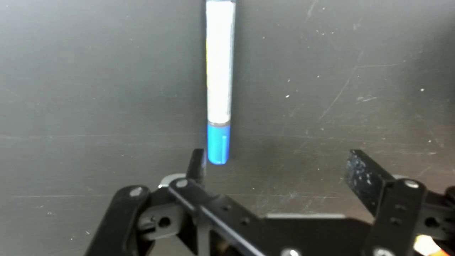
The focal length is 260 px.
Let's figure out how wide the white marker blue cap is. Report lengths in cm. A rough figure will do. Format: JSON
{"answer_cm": 2}
